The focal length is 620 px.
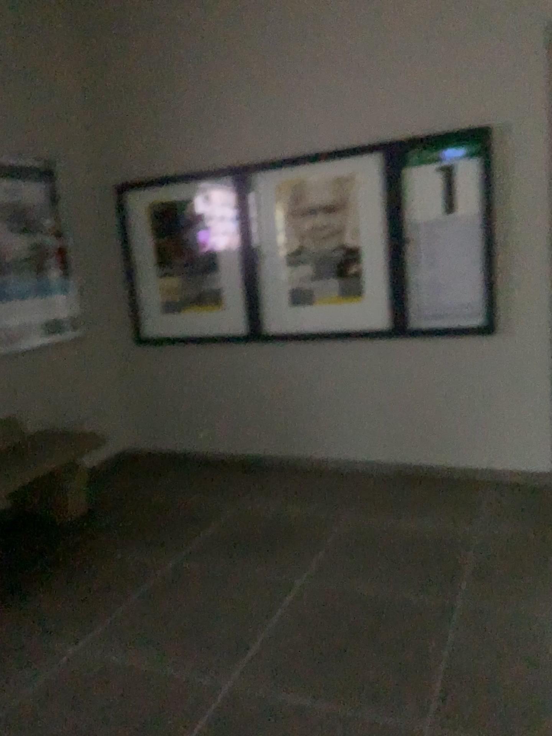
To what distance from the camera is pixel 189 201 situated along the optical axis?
4.11m

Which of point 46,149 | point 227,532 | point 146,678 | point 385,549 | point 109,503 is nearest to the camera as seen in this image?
point 146,678

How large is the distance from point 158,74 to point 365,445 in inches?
109

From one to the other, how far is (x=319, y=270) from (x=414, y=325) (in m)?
0.68

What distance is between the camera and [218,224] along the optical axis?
4074mm

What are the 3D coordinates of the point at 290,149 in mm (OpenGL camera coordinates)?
(96, 1288, -3799)

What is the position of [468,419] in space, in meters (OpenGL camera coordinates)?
(1.15, -0.36, -3.69)

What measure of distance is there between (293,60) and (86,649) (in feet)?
10.8

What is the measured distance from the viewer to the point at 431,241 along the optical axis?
141 inches

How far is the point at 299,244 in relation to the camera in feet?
12.8

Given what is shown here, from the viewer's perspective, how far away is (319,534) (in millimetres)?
3180

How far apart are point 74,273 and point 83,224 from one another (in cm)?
36

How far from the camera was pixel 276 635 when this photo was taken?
2.37 meters

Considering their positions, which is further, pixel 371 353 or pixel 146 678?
pixel 371 353

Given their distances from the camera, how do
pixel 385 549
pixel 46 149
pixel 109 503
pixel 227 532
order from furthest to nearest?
pixel 46 149 → pixel 109 503 → pixel 227 532 → pixel 385 549

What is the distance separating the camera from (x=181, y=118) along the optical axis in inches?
160

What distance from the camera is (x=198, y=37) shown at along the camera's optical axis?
3959mm

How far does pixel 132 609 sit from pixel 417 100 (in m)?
2.98

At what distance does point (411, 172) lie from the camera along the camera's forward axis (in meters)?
3.55

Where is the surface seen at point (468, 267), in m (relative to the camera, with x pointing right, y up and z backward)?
(1.10, 0.53, -3.53)

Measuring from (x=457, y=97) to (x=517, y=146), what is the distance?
0.42 m

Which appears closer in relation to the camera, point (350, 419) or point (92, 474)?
point (350, 419)

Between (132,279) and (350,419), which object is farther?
(132,279)
